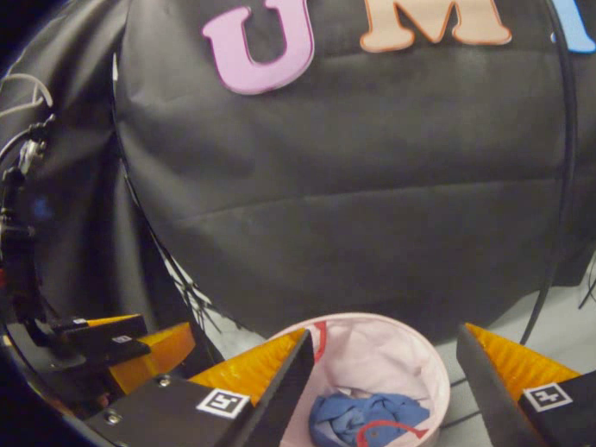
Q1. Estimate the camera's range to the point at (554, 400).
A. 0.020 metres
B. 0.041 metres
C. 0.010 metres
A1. B

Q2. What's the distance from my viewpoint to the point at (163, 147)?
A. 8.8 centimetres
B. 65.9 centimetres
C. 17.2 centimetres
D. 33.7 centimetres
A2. B

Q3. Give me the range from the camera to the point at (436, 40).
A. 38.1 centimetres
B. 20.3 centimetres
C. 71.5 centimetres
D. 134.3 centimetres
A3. A

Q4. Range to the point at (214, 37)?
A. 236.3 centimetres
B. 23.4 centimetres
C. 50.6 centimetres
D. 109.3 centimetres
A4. C

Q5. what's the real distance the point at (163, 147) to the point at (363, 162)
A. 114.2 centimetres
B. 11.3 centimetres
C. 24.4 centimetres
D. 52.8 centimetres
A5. D

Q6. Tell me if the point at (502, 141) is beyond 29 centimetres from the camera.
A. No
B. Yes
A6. B

